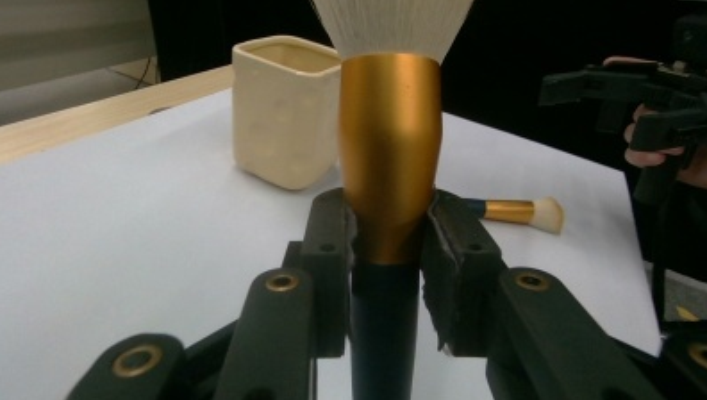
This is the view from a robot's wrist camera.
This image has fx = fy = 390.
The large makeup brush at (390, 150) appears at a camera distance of 0.077 m.
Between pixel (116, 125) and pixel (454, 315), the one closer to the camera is pixel (454, 315).
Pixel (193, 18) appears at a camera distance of 1.158 m.
